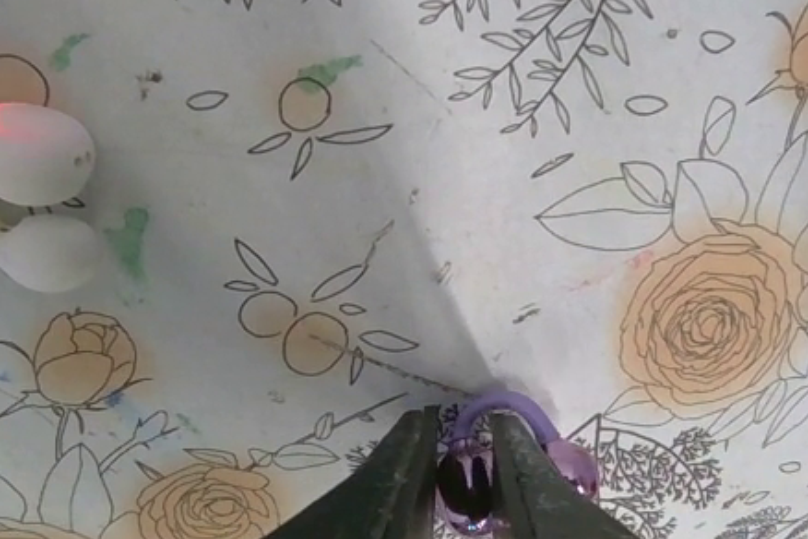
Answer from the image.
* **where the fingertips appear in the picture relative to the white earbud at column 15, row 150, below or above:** below
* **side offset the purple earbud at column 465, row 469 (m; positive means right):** 0.001
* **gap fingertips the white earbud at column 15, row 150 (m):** 0.085
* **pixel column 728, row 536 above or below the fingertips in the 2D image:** below
